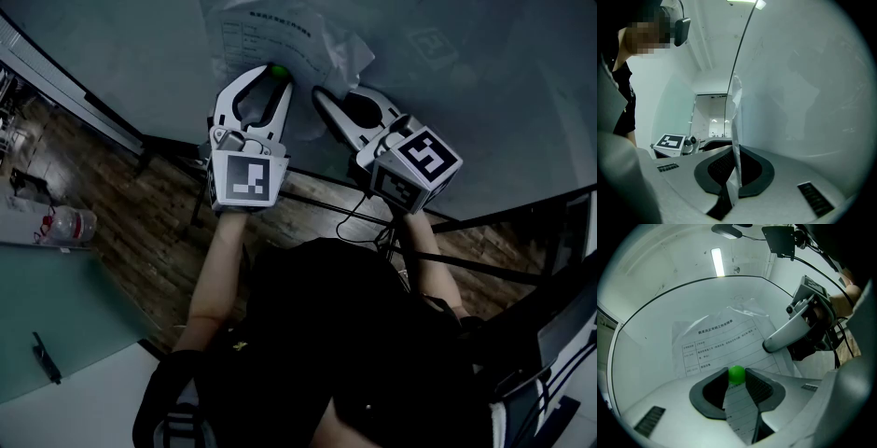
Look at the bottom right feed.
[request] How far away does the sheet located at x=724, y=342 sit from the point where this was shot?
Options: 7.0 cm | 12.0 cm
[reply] 12.0 cm
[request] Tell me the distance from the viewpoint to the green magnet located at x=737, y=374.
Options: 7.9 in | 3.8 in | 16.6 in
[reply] 3.8 in
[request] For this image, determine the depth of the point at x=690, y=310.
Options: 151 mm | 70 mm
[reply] 151 mm
